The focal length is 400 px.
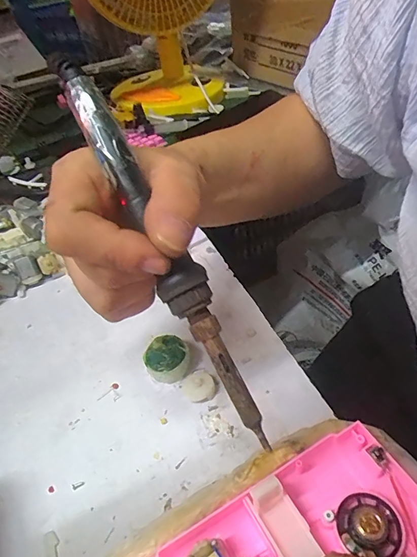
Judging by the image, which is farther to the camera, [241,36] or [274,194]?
[241,36]

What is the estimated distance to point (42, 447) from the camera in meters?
0.273

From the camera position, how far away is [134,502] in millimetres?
242

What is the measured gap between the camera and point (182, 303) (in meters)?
0.167

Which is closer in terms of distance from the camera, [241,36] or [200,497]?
[200,497]

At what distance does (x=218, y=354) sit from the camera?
171 millimetres

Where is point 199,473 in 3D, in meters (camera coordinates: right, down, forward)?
(-0.006, 0.120, 0.250)

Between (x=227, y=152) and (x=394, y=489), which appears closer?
(x=394, y=489)

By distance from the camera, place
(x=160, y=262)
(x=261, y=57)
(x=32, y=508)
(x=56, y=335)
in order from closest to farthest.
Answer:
(x=160, y=262), (x=32, y=508), (x=56, y=335), (x=261, y=57)

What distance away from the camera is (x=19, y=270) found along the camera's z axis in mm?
380

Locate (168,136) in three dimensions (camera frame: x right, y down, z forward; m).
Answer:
(-0.058, -0.206, 0.586)

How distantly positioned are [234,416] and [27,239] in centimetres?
29.0

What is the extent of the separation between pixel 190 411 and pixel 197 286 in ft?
0.464

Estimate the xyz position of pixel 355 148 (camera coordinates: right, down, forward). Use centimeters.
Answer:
(10.9, -9.6, 30.0)

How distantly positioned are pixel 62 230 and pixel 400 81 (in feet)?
0.665

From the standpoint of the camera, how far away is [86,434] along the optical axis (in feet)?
0.911

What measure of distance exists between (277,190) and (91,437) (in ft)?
0.754

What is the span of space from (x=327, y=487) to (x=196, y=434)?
9.2 centimetres

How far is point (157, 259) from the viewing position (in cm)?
16.1

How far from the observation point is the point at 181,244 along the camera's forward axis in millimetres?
157

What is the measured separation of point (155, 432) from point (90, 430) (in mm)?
46

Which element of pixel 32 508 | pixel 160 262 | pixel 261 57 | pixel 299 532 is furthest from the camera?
pixel 261 57

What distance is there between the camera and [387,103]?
0.777 feet
